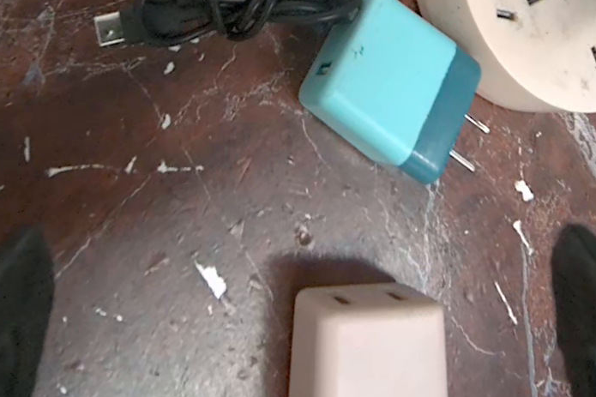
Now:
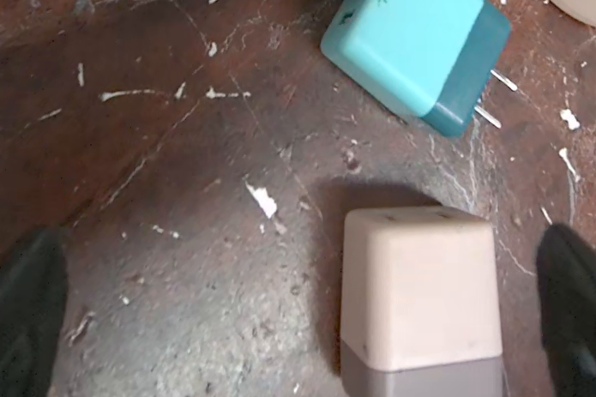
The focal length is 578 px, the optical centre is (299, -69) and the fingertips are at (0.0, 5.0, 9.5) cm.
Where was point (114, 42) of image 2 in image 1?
[63, 115]
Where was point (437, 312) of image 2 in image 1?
out of view
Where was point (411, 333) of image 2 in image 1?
out of view
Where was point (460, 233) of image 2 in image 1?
[410, 317]
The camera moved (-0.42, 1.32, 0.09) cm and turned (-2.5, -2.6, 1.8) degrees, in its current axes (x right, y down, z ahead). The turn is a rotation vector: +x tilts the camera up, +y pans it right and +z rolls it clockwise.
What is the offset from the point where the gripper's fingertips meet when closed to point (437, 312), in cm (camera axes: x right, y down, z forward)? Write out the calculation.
Same point in image 1: out of view, so can't triangulate
Depth ~ 15.6 cm
Right of the camera ~ 3.7 cm
Down from the camera ~ 9.6 cm
From the fingertips = (right, down, depth) - fingertips = (3.7, 9.6, 15.6) - (0.0, 5.0, 9.5) = (3.7, 4.6, 6.1) cm
Between the fingers? no
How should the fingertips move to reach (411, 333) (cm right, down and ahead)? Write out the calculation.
Same point in image 1: out of view, so can't triangulate
Depth ~ 15.3 cm
Right of the camera ~ 3.0 cm
Down from the camera ~ 10.0 cm
From the fingertips = (right, down, depth) - fingertips = (3.0, 10.0, 15.3) - (0.0, 5.0, 9.5) = (3.0, 5.0, 5.8) cm
Between the fingers? no
